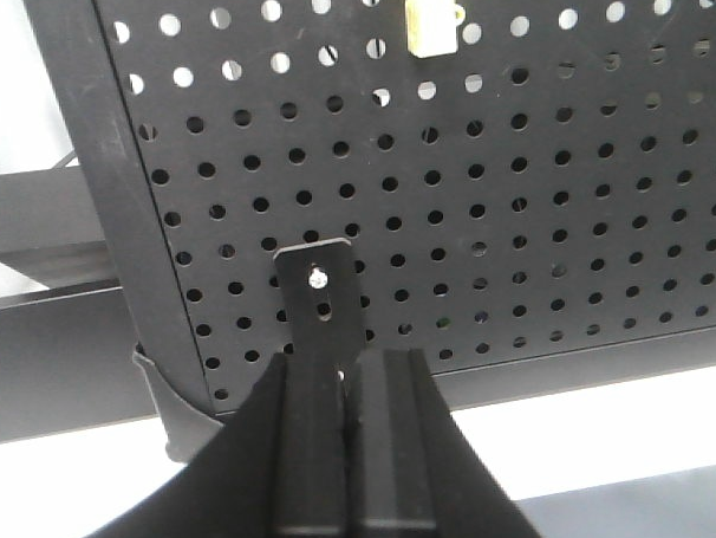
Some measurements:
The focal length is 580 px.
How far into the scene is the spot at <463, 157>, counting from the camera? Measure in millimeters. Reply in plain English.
Its depth is about 206 millimeters.

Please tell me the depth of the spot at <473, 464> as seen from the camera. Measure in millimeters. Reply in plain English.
Somewhere near 81 millimeters.

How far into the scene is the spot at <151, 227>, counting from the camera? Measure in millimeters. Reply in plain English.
Somewhere near 205 millimeters.

